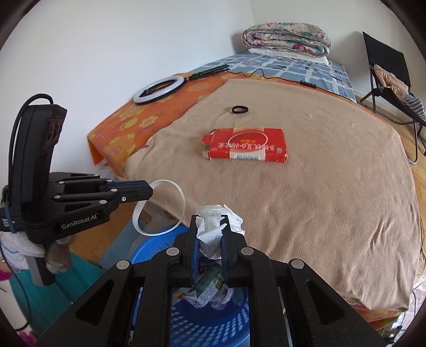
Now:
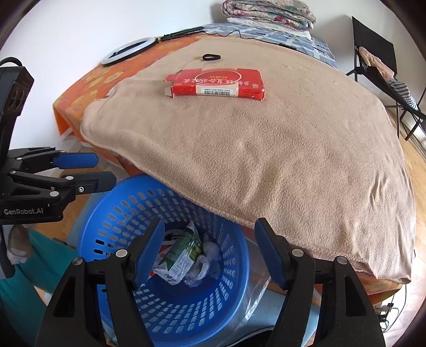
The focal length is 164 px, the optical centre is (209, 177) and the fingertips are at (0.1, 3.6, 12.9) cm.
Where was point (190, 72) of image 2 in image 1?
[223, 133]
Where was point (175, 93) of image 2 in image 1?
[212, 157]
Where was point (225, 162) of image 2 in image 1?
[253, 225]
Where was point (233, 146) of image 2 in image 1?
[259, 211]
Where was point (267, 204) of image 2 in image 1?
[282, 257]
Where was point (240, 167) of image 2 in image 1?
[263, 228]
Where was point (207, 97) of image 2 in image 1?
[239, 161]
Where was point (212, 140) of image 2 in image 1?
[243, 205]
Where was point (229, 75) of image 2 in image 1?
[257, 139]
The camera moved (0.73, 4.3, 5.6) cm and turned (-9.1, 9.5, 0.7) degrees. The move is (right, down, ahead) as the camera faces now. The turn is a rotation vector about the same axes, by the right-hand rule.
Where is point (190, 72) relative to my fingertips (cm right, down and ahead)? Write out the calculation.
Match in image 1: (223, 133)
Lens distortion: too large to triangulate
Estimated depth ≈ 22.6 cm
Right of the camera ≈ -3.2 cm
Down from the camera ≈ -16.9 cm
From the fingertips = (right, down, depth) - fingertips = (-3.2, -16.9, 22.6) - (0.1, 3.6, 12.9) = (-3.3, -20.5, 9.7) cm
Would closing now pinch that exact spot? no
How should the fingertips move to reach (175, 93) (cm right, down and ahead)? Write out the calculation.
Match in image 1: (212, 157)
Lens distortion: too large to triangulate
Estimated depth ≈ 21.0 cm
Right of the camera ≈ -4.9 cm
Down from the camera ≈ -12.0 cm
From the fingertips = (right, down, depth) - fingertips = (-4.9, -12.0, 21.0) - (0.1, 3.6, 12.9) = (-5.0, -15.6, 8.1) cm
Would closing now pinch that exact spot? no
